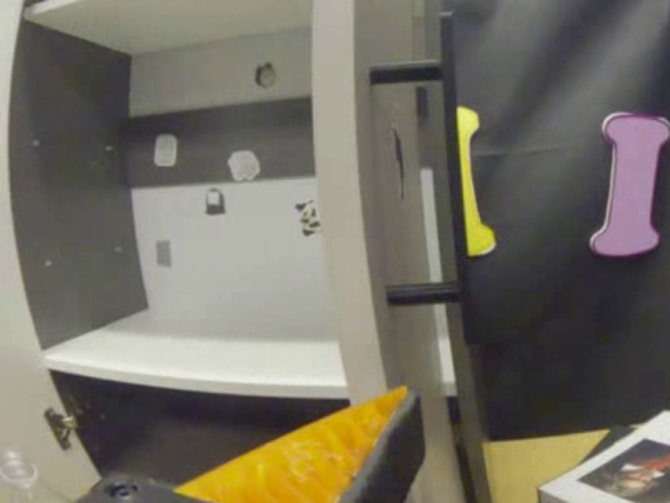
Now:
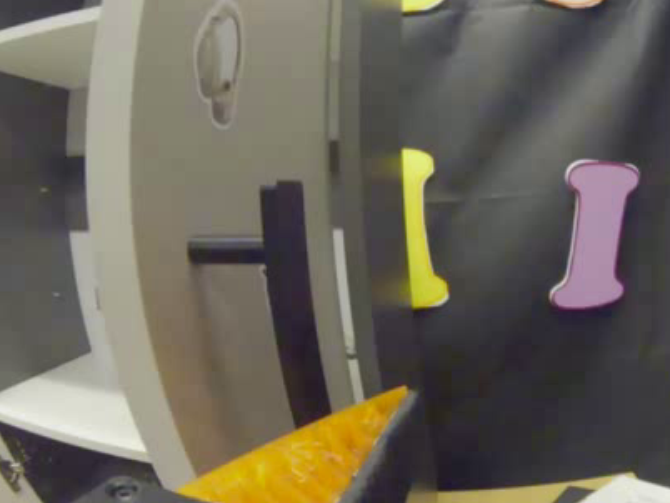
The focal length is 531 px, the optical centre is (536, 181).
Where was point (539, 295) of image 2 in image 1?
[580, 243]
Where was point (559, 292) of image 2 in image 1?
[598, 240]
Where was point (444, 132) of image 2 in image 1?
[486, 91]
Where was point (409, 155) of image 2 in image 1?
[460, 111]
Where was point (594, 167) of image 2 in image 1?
[628, 120]
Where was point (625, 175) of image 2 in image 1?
[657, 128]
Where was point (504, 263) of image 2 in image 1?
[547, 213]
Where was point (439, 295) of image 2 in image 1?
[487, 243]
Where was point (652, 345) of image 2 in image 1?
out of view
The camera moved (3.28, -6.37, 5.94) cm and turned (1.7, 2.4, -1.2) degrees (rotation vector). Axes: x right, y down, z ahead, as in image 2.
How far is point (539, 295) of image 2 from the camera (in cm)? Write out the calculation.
Match in image 1: (580, 243)
Lens distortion: too large to triangulate
Depth by eye: about 89.4 cm
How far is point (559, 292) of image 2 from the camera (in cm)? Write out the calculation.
Match in image 1: (598, 240)
Lens distortion: too large to triangulate
Depth by eye: about 89.7 cm
